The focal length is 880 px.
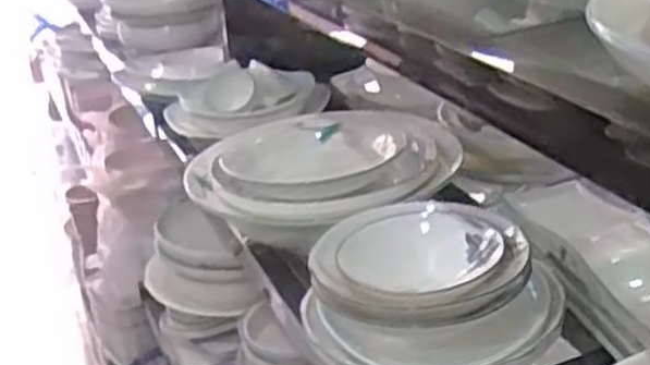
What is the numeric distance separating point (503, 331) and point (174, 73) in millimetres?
1197

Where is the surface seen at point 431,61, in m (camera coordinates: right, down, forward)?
(0.307, -0.347, 2.516)

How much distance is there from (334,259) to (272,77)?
765mm

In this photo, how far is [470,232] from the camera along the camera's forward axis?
96.0cm

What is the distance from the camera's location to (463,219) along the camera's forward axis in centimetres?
97.7

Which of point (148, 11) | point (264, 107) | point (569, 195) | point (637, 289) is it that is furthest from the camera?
point (148, 11)

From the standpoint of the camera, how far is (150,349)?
2.46m

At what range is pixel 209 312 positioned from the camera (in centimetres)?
158.6

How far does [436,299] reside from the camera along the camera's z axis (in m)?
0.83

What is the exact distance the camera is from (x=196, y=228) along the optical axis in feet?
4.98

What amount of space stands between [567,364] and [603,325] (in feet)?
0.21

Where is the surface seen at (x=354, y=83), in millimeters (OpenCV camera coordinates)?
(58, -194, 1728)

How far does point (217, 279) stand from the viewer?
153.7cm

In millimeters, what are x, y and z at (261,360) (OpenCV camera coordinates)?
(-96, 269, 1331)

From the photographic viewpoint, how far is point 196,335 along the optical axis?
163.4 cm

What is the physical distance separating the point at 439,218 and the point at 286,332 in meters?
0.43

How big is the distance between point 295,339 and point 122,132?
1320mm

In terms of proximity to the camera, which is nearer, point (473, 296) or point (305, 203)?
point (473, 296)

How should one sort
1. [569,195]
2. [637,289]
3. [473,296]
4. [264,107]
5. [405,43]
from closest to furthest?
[473,296], [637,289], [569,195], [264,107], [405,43]

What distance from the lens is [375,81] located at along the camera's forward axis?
1.67m

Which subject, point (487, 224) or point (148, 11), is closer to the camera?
point (487, 224)

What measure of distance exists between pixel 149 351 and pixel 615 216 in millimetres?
1692

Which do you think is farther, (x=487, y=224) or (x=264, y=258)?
(x=264, y=258)
